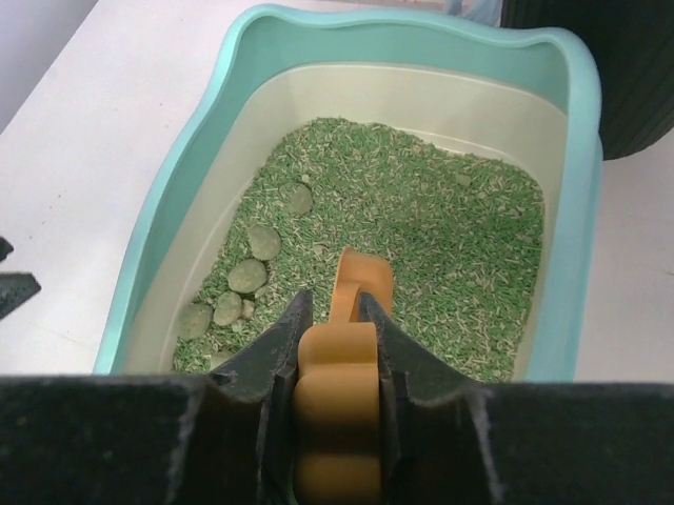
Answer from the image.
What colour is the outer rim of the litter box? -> Light teal
Checking: how far is the surface at [476, 154] from my camera right now, in inches? -> The range from the camera to the surface at [476, 154] is 16.8 inches.
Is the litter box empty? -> No, it has green granules and some clumps in it.
Farther one, the spot at [337, 410] or the surface at [77, 218]? -> Between the spot at [337, 410] and the surface at [77, 218], the object deeper in the scene is the surface at [77, 218].
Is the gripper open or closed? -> Closed, or nearly closed
Not the pixel distance, the real one: how far is the spot at [337, 410] from the surface at [60, 309], in inches? -> Straight-line distance, the spot at [337, 410] to the surface at [60, 309]: 19.4 inches.
